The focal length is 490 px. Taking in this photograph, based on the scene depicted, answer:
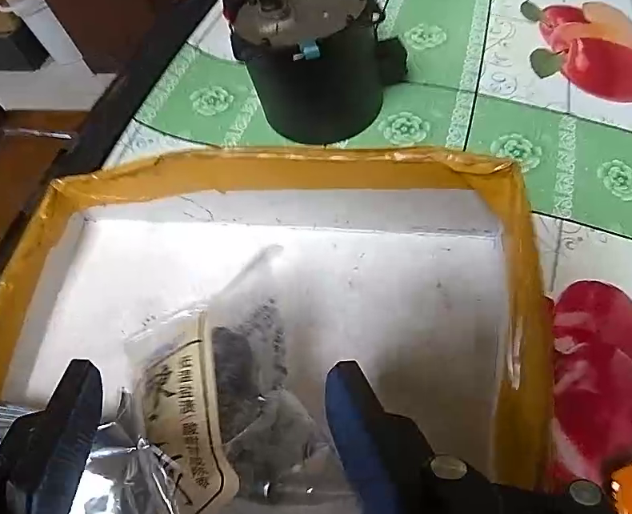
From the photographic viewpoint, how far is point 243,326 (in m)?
0.168

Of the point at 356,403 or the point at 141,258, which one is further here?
the point at 141,258

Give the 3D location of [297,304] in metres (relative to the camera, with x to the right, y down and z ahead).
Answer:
(-0.007, 0.017, 0.177)

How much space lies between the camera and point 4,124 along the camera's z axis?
716 mm

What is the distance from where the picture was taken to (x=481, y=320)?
6.43 inches

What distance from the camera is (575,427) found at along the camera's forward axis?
142mm

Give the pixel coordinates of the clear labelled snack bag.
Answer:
(219, 410)

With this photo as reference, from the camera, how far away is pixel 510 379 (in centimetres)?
12.7

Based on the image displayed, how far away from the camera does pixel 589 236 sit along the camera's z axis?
0.565 ft

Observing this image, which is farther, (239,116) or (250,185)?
(239,116)

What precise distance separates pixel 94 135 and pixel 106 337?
120 mm

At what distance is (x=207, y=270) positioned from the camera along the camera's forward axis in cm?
18.7

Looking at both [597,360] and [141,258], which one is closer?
[597,360]

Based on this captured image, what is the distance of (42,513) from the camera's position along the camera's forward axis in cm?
6.4

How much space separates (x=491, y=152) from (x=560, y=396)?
103 mm

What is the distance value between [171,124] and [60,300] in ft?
0.340

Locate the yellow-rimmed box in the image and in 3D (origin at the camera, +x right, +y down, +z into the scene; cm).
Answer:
(527, 248), at (6.1, -0.2, 13.2)

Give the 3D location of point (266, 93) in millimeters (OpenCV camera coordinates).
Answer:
(-19, -68, 198)

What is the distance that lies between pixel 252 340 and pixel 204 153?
6.6 cm
